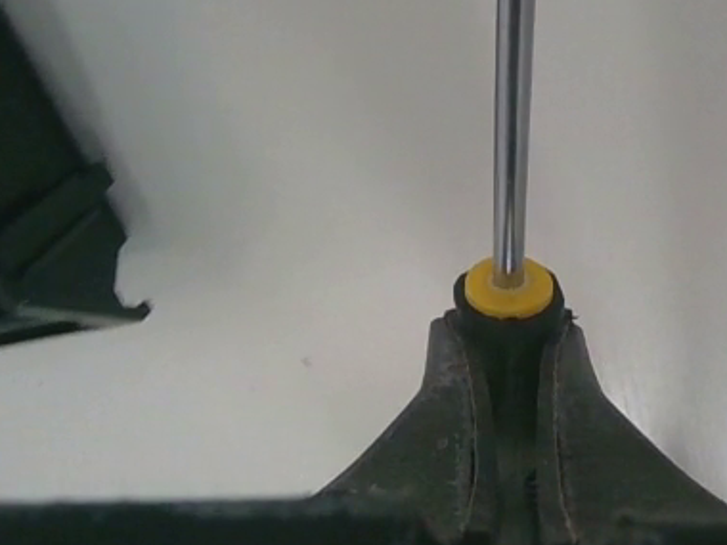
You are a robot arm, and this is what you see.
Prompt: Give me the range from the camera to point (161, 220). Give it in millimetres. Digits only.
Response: 371

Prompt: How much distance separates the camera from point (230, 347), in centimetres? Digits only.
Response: 40.2

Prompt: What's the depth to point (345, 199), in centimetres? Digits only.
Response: 34.7

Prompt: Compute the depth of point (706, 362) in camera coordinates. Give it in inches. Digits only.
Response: 13.8

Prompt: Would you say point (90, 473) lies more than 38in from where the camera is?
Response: no

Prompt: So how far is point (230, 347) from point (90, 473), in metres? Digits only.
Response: 0.124

